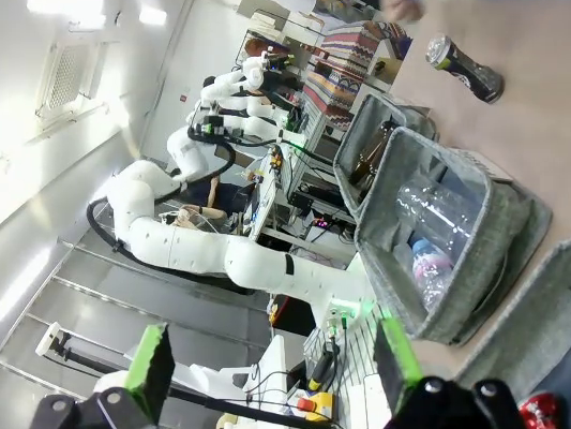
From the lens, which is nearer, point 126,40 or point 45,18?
point 45,18

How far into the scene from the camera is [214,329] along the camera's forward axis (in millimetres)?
3667

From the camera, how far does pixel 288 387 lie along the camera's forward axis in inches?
45.23

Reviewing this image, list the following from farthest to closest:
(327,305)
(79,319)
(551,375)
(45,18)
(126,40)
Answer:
(126,40)
(79,319)
(45,18)
(327,305)
(551,375)

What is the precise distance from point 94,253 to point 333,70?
10.163 feet

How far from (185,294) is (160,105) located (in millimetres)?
2735

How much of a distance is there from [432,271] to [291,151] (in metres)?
1.982

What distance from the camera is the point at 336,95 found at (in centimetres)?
217.1

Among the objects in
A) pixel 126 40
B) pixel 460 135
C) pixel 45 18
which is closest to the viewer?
pixel 460 135

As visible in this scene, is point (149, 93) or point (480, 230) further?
point (149, 93)

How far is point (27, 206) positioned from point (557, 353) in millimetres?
3459

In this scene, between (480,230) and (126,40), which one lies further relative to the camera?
(126,40)

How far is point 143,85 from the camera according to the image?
4.388 meters

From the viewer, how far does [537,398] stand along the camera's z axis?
0.263 m

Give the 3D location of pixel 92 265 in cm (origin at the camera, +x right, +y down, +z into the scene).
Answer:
(-201.0, 53.3, 366.7)

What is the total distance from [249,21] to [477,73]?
16.214 feet

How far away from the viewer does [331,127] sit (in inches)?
89.53

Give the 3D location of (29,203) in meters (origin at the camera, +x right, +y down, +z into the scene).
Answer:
(-2.159, -0.099, 2.766)

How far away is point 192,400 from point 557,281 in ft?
2.088

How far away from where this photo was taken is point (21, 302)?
283.2cm

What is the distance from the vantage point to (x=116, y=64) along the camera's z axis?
3.415 meters

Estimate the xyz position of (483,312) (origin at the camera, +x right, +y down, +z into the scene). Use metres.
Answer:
(0.251, 0.122, 0.433)

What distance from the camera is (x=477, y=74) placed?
20.50 inches
